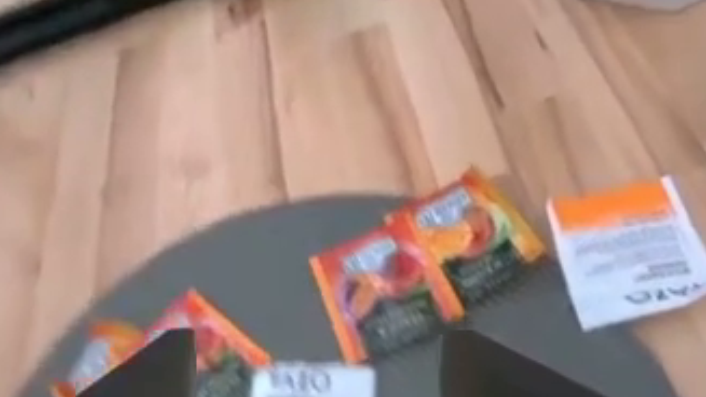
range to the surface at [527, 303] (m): 0.364
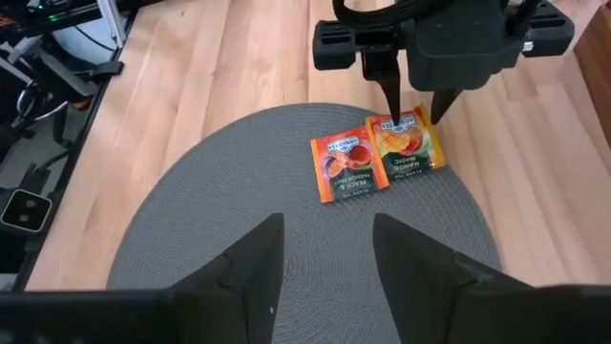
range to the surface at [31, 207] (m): 0.365
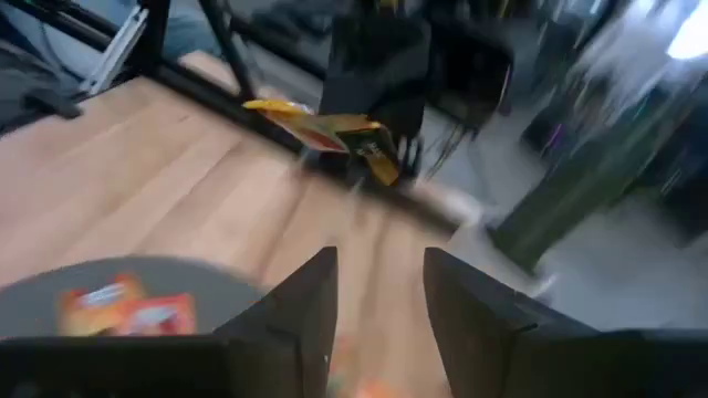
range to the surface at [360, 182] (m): 0.660
